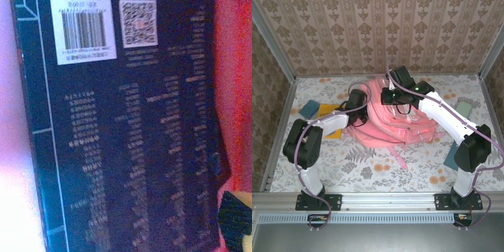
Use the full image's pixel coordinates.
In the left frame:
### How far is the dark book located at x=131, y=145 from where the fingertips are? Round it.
3 inches

